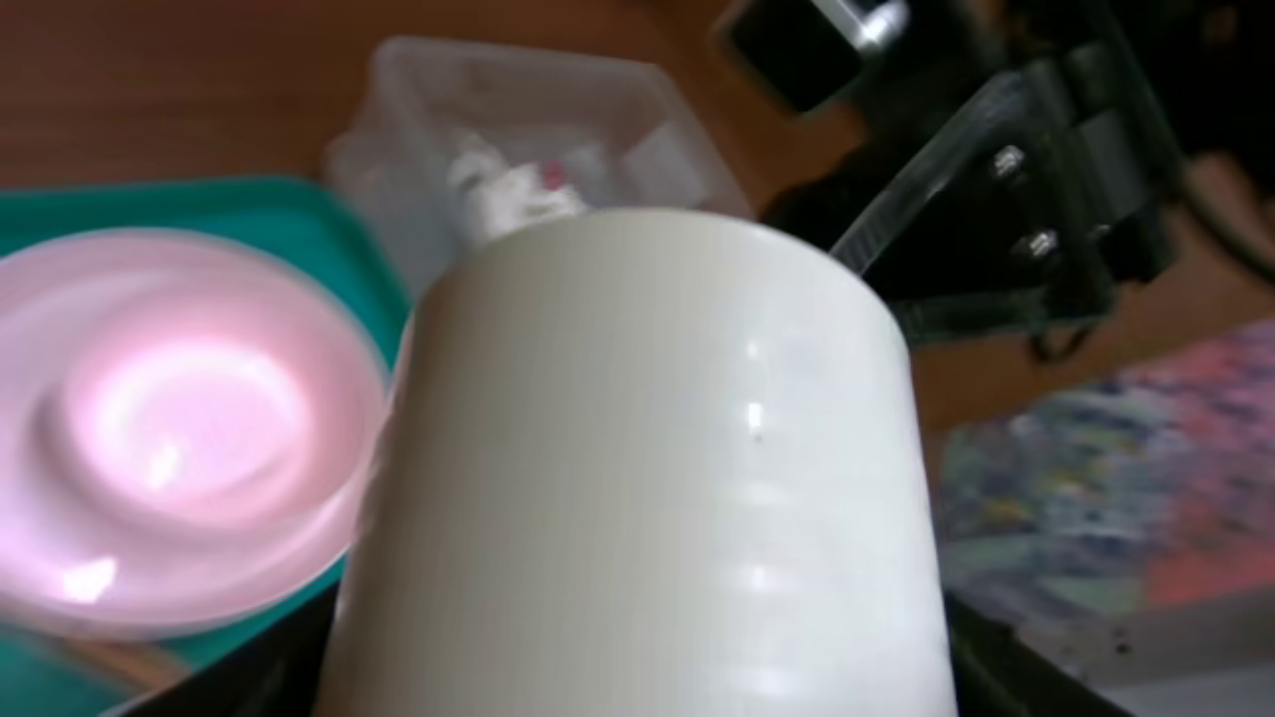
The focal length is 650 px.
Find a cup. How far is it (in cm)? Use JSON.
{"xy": [638, 459], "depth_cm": 6.3}
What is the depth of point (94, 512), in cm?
26.3
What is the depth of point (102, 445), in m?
0.28
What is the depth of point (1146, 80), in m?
0.21
